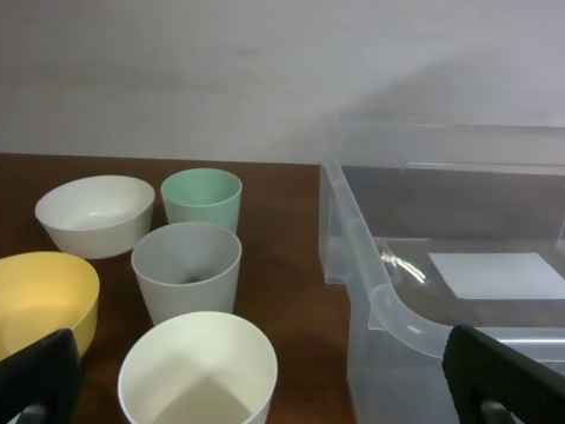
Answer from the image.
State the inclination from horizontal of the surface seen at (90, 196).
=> Approximately 66 deg.
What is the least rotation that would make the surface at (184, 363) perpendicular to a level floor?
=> Approximately 7 deg.
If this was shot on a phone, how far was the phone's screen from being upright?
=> Approximately 30 deg.
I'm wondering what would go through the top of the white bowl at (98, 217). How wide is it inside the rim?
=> Approximately 11 cm.
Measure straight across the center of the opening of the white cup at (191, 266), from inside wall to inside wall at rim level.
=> Approximately 7 cm.
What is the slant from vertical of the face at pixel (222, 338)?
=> Approximately 12 deg.
